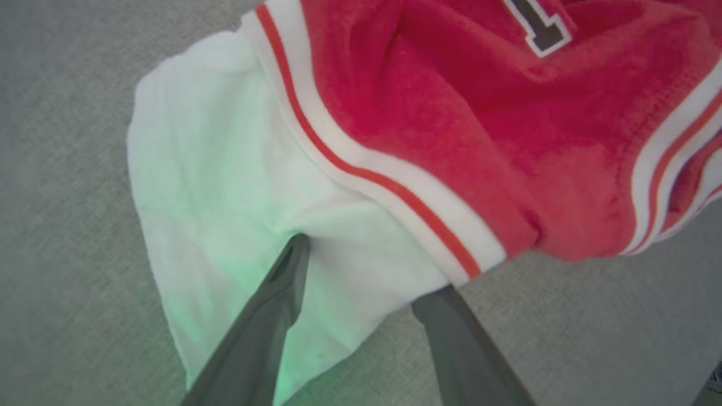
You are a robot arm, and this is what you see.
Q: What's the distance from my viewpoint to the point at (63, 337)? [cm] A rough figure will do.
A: approximately 11 centimeters
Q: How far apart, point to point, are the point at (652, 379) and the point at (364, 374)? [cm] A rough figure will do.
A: approximately 15 centimeters
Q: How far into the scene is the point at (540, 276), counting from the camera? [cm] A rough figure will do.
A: approximately 13 centimeters
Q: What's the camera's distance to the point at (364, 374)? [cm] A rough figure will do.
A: approximately 12 centimeters
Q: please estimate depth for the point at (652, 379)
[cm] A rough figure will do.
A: approximately 13 centimeters
